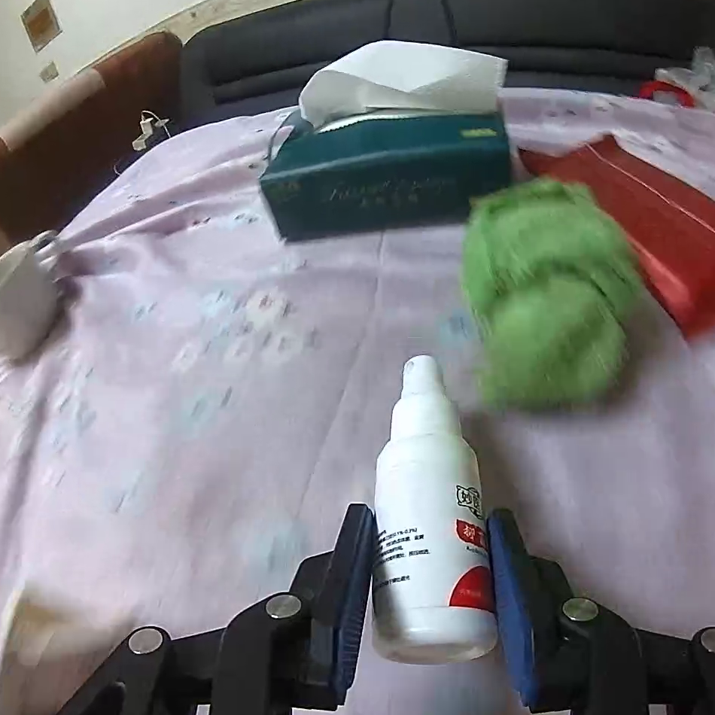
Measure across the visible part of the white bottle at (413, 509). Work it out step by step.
True span ≈ 2.6 cm
Endpoints: (375, 510), (481, 508)
Apparent span = √((481 − 375)² + (510 − 508)²) = 106 px
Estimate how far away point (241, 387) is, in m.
0.205
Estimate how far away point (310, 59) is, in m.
1.047
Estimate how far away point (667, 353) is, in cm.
18.0
